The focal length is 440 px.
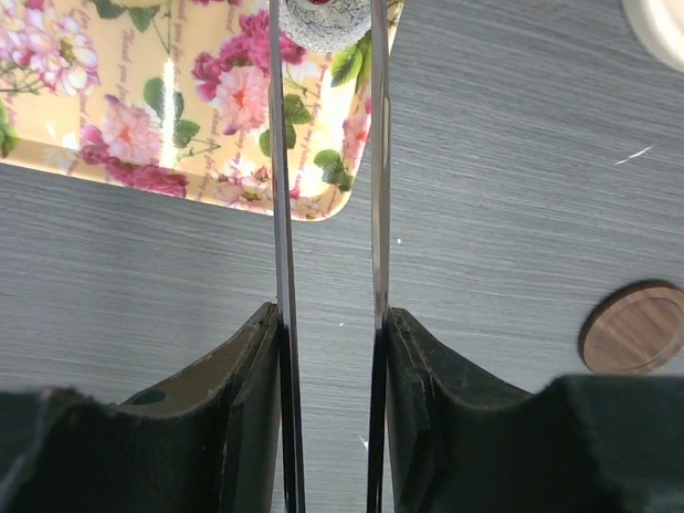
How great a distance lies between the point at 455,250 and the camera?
0.955 feet

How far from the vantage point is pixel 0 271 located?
266mm

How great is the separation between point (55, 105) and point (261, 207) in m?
0.117

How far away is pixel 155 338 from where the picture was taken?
298 millimetres

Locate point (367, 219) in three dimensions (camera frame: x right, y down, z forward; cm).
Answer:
(1.6, -2.3, 27.5)

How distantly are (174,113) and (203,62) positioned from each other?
31 millimetres

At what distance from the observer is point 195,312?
0.292 meters

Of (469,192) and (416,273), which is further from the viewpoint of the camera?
(416,273)

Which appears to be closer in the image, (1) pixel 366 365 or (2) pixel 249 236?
(2) pixel 249 236

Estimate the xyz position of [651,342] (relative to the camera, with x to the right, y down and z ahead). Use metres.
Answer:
(0.245, 0.068, 0.337)

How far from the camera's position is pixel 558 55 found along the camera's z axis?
0.796 feet

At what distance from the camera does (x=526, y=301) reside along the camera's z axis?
316mm

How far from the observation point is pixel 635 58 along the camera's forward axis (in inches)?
9.75

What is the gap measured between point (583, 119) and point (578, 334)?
0.166 metres

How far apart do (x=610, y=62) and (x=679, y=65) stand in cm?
3.7

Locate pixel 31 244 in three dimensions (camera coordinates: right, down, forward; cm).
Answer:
(-18.7, -0.7, 26.0)

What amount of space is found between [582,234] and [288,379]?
0.253m

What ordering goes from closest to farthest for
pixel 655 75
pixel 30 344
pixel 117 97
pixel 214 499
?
1. pixel 214 499
2. pixel 117 97
3. pixel 655 75
4. pixel 30 344

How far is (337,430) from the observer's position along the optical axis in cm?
35.4

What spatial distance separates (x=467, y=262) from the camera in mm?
296

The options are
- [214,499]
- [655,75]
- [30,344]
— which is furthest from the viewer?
[30,344]

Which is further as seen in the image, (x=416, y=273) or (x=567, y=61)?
(x=416, y=273)
